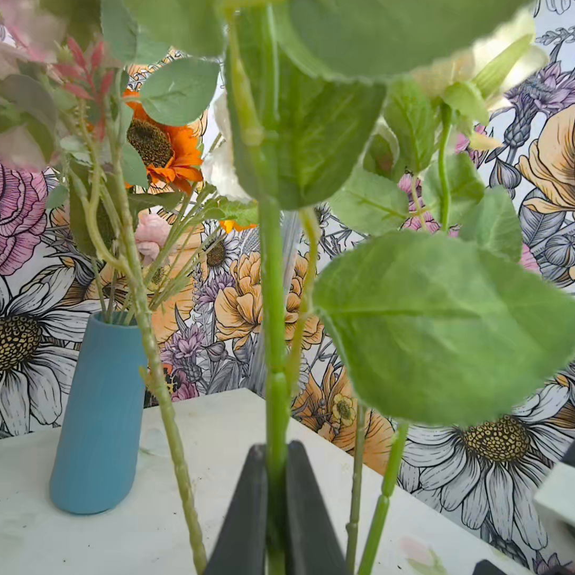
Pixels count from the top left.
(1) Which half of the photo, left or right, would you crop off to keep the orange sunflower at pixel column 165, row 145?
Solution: right
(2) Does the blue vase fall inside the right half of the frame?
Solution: no
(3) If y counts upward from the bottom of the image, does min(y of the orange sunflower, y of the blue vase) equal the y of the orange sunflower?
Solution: no
